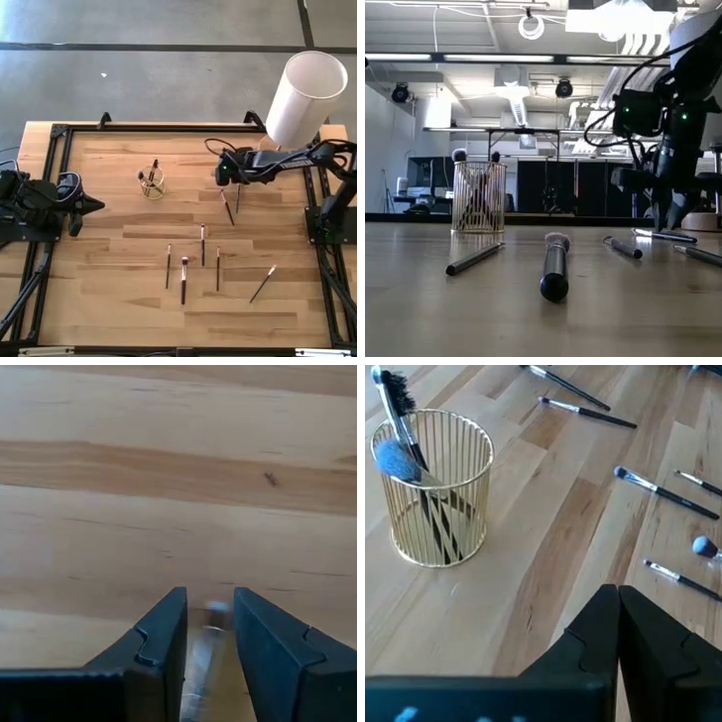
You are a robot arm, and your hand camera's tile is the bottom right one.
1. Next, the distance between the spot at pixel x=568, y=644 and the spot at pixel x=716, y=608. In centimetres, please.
Approximately 33.5 cm.
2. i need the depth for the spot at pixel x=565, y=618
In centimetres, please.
32.1 cm.
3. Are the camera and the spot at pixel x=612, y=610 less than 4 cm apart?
No
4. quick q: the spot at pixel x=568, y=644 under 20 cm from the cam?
Yes
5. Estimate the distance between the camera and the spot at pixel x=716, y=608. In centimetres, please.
It's roughly 35.3 cm from the lens.
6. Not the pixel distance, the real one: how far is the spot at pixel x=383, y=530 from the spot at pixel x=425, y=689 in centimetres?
Around 33.1 cm.
